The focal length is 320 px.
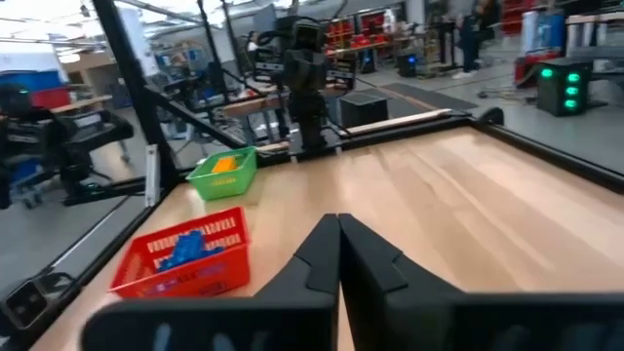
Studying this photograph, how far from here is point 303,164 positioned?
0.722 m

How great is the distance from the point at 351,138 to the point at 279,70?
0.279 metres

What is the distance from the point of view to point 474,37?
515.0 centimetres

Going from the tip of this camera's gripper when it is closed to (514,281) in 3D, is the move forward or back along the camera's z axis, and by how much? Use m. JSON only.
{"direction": "forward", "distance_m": 0.176}

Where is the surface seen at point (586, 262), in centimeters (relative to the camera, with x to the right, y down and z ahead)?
(25.3, 8.3, 28.6)

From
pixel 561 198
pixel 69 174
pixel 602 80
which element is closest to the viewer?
pixel 561 198

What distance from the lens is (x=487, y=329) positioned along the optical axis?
3.4 centimetres

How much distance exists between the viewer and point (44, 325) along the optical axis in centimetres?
36.7

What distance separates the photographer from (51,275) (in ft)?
1.357

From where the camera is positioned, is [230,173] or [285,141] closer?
[230,173]

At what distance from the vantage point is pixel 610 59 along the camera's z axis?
299.4 cm

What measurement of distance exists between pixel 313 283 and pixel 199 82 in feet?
7.556

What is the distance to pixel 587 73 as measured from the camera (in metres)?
2.848

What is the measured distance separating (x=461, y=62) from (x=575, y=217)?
5.898 metres

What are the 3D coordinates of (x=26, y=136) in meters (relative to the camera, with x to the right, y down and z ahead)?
(-0.588, -0.074, 0.645)

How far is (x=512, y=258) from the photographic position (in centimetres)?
31.3

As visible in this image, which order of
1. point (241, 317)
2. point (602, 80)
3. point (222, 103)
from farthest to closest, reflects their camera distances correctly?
point (602, 80), point (222, 103), point (241, 317)

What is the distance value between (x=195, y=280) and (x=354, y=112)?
2455 millimetres

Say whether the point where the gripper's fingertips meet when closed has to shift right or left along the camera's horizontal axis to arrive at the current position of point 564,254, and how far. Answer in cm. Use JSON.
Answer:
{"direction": "right", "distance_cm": 23.5}

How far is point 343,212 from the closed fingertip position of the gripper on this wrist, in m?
0.379

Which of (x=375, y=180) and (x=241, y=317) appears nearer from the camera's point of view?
(x=241, y=317)

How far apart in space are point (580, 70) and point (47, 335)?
389.7 cm

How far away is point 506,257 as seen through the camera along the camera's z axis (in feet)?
1.037

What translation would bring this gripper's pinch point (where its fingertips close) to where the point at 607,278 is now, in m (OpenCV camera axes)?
(0.242, 0.071, 0.156)

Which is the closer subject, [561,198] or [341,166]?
[561,198]

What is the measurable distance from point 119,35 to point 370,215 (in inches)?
24.73

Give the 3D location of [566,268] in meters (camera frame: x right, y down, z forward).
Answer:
(0.234, 0.088, 0.285)
